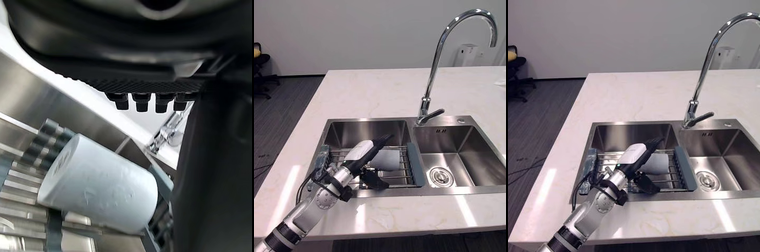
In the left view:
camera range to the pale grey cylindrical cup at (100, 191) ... 17.7 cm.
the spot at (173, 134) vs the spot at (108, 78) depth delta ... 38.7 cm.
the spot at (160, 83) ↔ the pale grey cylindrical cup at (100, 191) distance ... 15.0 cm.
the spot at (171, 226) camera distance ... 20.7 cm.
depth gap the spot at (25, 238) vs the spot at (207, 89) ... 9.4 cm.
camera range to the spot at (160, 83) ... 6.6 cm.
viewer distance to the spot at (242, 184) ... 4.7 cm.
